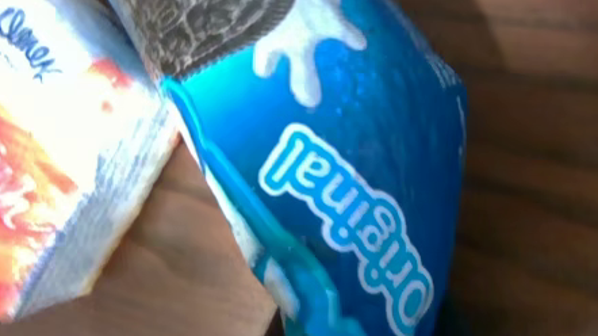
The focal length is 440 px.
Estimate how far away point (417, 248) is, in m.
0.066
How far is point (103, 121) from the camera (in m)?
0.097
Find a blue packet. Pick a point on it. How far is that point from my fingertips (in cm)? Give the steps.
Where the fingertips would meet: pixel (353, 303), depth ≈ 9.5 cm
Blue packet: pixel (318, 96), depth ≈ 6.2 cm
Ahead = object depth − fingertip depth = 6.2 − 9.5 = -3.3 cm
Right of the fingertips ≈ -0.5 cm
Down from the fingertips ≈ -4.1 cm
Total distance = √(ahead² + right² + down²) = √((-3.3)² + (-0.5)² + (-4.1)²) = 5.3 cm
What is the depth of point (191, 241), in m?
0.118
